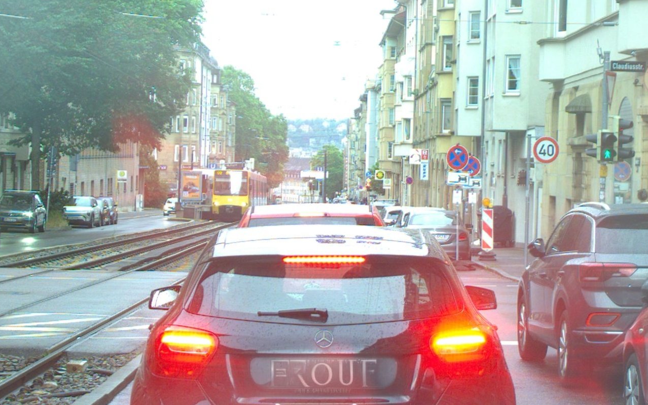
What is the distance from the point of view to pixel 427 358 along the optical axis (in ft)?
25.0

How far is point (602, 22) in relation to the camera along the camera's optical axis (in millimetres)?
44667

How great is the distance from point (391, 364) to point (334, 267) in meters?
0.54

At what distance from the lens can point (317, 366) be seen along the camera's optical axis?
7617 mm

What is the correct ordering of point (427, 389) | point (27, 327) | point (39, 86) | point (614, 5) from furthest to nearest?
point (39, 86) > point (614, 5) > point (27, 327) > point (427, 389)

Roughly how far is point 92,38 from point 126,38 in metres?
1.27

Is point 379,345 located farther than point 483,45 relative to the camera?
No

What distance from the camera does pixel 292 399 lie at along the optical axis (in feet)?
24.9

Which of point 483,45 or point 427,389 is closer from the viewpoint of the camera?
point 427,389

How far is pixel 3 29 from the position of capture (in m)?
54.4

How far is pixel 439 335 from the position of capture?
7.60 meters

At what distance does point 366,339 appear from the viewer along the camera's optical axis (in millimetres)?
7572

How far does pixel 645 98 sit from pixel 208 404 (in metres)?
30.4

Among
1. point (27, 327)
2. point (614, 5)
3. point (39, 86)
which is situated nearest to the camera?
point (27, 327)

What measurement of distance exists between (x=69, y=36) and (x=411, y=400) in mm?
51657

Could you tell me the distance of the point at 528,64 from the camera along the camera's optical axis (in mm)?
57297

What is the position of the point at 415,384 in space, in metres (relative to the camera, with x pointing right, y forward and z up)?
(0.40, 7.66, -0.80)

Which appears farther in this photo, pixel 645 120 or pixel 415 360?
pixel 645 120

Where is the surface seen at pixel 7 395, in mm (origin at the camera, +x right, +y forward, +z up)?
(-2440, 13427, -1478)

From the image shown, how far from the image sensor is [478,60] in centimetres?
7294

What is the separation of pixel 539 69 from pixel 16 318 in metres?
37.7

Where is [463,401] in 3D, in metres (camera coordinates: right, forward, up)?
(0.61, 7.62, -0.87)

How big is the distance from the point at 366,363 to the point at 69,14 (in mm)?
48780
